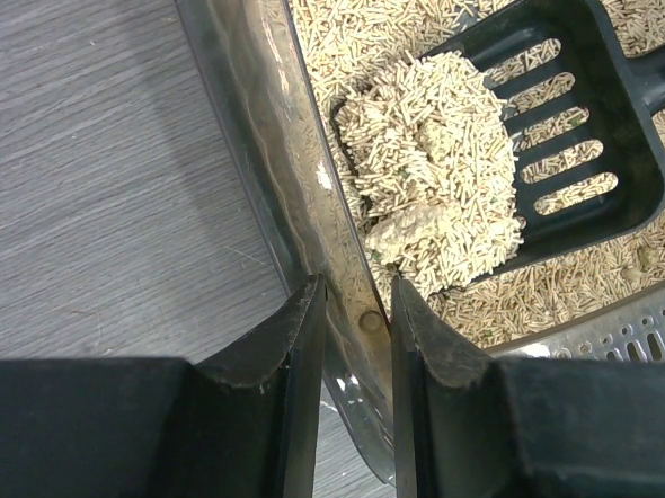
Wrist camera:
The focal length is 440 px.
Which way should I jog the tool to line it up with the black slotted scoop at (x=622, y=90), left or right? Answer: right
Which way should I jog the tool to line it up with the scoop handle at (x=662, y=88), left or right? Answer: right
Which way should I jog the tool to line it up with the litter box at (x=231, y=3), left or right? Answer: left
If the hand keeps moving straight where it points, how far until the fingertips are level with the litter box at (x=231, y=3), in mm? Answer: 53
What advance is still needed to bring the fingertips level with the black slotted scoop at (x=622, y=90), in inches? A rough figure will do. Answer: 3
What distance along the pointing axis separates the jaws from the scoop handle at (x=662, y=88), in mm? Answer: 64
